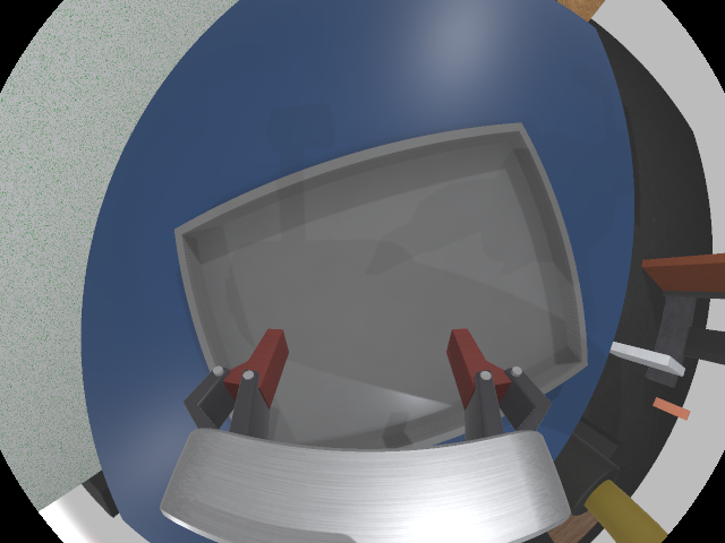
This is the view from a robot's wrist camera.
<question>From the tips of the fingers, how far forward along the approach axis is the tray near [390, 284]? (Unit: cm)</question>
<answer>Roughly 4.8 centimeters ahead of the tips.</answer>
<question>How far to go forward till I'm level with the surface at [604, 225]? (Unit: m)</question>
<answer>0.074 meters from the fingertips.</answer>
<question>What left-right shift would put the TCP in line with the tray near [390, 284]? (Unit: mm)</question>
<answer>Estimate: 14 millimeters right.</answer>
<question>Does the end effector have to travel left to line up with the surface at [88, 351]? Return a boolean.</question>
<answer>true</answer>
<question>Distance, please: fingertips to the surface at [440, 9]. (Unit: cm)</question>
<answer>Roughly 35.8 centimeters.</answer>
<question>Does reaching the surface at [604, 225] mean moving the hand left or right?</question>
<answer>Confirmed: right.</answer>
